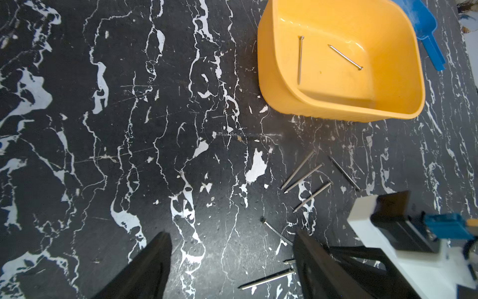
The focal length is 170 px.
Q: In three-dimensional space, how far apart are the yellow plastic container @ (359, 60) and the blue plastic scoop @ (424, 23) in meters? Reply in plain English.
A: About 0.241 m apart.
